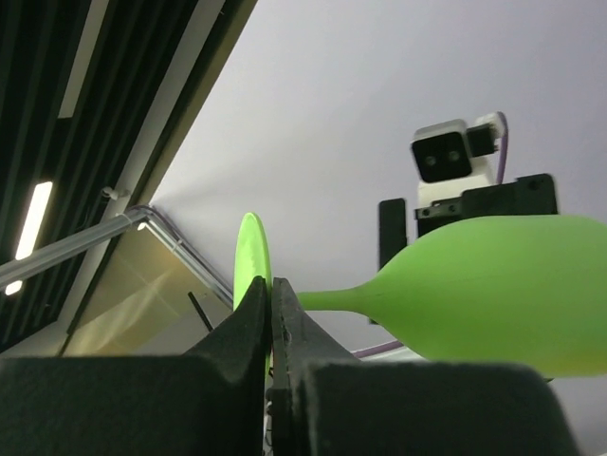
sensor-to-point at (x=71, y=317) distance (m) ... 3.97
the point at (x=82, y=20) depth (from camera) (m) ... 1.76
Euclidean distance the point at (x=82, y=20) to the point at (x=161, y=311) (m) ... 2.31
